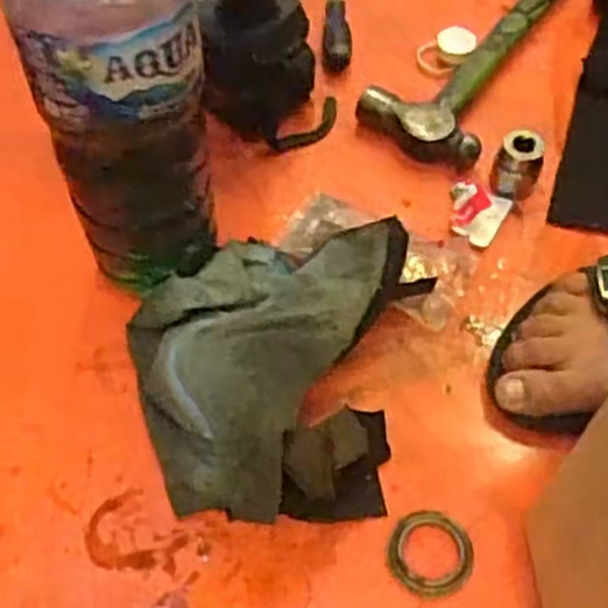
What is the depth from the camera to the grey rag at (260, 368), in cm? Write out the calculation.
Edges: (149, 290), (428, 290)
True size across the view ≈ 17.4 cm
Apparent size = 428 - 149 = 279 px
Focal length ≈ 870 px
Depth = focal length · true size / apparent size = 870 · 17.4 / 279 = 54.3 cm
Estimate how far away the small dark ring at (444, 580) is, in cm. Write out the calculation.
Edges: (430, 510), (430, 599)
True size across the view ≈ 5.2 cm
Apparent size = 599 - 510 = 89 px
Depth = focal length · true size / apparent size = 870 · 5.2 / 89 = 50.8 cm
